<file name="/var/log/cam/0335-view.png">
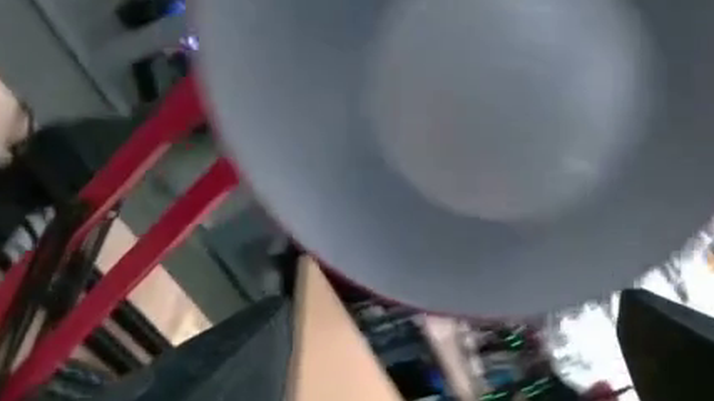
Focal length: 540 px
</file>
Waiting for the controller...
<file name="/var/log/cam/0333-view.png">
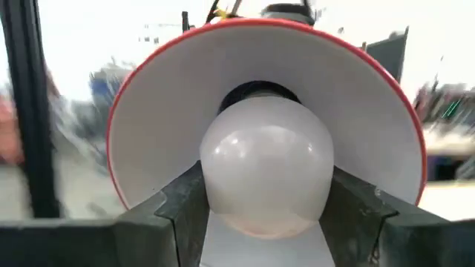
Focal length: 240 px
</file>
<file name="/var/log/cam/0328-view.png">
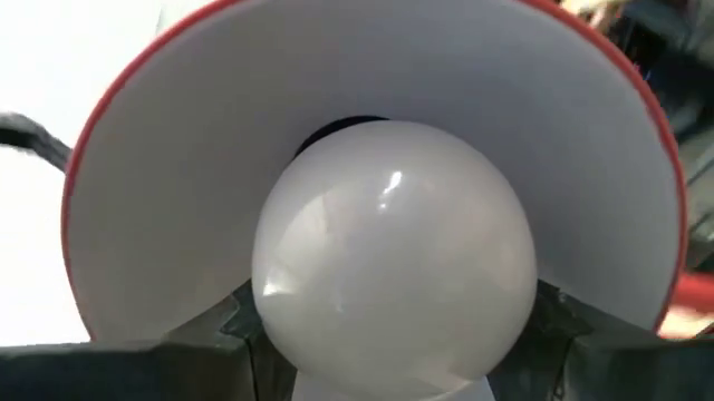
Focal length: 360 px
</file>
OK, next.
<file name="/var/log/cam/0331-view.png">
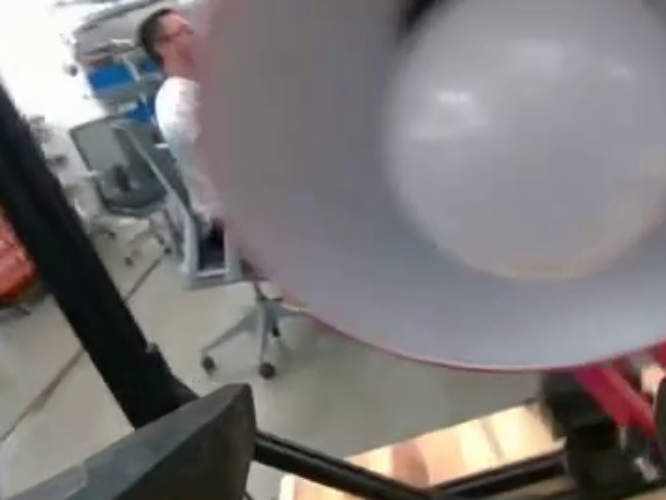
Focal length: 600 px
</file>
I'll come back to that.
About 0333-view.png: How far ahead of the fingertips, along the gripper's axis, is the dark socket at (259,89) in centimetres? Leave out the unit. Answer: 1.6
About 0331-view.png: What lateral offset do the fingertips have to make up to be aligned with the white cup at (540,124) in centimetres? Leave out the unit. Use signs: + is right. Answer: 2.2
